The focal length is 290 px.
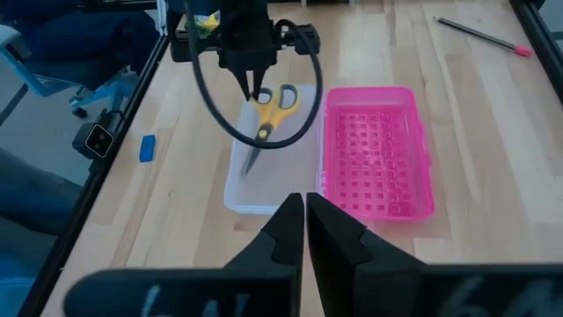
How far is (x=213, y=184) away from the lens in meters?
0.44

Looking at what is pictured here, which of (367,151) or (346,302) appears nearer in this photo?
(346,302)

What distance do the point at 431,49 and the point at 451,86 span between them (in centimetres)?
9.6

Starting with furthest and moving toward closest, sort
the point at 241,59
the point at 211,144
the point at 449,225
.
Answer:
the point at 211,144
the point at 449,225
the point at 241,59

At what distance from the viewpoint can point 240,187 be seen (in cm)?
42.0

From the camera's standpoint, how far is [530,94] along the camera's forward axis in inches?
17.66

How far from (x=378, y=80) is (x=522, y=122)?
0.738 feet

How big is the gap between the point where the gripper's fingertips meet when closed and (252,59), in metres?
0.24

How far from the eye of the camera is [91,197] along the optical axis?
44.9 centimetres

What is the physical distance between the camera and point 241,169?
43.2 centimetres

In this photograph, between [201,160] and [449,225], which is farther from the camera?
[201,160]

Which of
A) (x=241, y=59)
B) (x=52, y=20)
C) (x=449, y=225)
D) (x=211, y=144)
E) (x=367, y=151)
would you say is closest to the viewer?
(x=241, y=59)

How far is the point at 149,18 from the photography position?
1140 mm

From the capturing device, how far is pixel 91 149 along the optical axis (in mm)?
450

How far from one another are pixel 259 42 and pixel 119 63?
121.7 cm

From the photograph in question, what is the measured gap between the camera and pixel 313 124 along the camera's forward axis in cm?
46.6

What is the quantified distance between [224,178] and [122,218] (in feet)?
0.54

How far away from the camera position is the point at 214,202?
1.380 feet

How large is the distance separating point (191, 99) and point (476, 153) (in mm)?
483

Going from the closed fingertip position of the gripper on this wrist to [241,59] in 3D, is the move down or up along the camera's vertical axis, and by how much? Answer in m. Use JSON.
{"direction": "up", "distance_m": 0.126}

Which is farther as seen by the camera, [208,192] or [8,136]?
[8,136]

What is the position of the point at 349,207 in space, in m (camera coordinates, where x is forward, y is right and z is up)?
(0.387, 0.095, -0.068)

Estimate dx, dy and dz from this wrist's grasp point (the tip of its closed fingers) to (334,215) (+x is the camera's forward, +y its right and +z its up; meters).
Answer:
(-0.026, 0.005, 0.001)

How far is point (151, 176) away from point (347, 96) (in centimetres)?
34.7

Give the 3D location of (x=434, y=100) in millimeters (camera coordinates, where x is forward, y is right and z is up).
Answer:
(467, 255, 93)

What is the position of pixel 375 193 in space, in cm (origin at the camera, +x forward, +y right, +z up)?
(39.1, 13.1, -5.0)

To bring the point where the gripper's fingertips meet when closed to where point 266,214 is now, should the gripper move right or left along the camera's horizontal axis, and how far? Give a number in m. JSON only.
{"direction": "left", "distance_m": 0.029}
